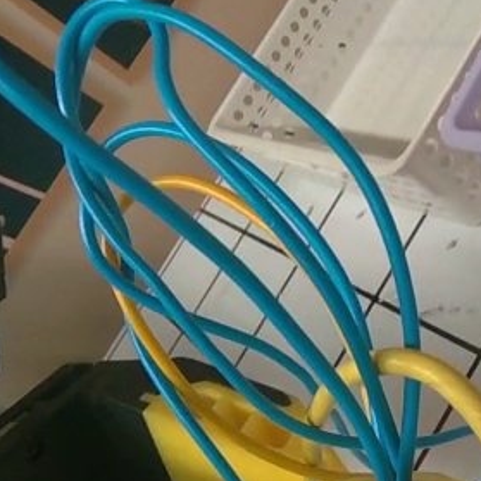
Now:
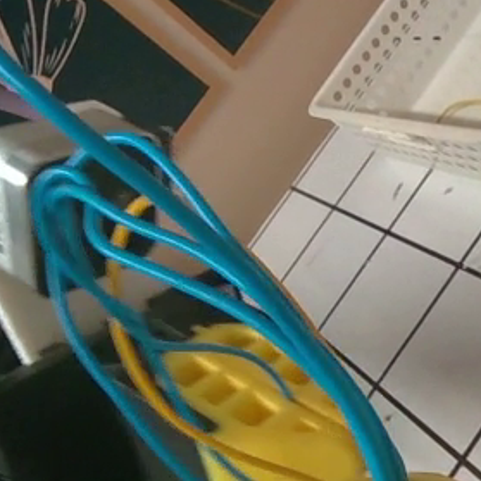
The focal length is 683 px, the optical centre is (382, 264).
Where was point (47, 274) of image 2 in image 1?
moved
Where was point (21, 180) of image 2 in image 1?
moved
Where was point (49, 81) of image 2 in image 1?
out of view
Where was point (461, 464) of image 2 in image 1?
out of view
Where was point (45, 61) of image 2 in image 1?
out of view
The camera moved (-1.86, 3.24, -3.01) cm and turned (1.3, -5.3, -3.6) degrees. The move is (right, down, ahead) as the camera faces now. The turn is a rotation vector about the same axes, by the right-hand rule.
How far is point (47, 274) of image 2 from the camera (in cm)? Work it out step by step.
In image 1: it moved, so can't triangulate
Estimated depth ~ 18.4 cm
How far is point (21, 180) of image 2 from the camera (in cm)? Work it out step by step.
In image 1: it moved, so can't triangulate
Estimated depth ~ 16.6 cm
